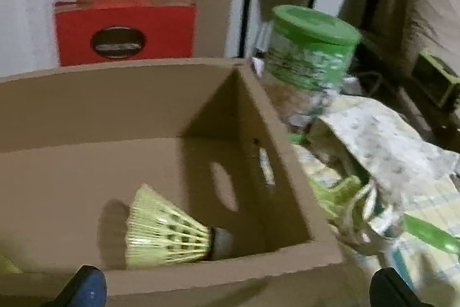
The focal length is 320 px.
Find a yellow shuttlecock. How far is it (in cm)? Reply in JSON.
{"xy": [161, 235], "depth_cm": 21.3}
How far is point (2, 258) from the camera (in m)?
0.18
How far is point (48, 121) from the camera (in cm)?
29.4
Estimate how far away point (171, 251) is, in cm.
21.6
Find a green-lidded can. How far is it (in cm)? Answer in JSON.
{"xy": [309, 54], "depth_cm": 30.0}
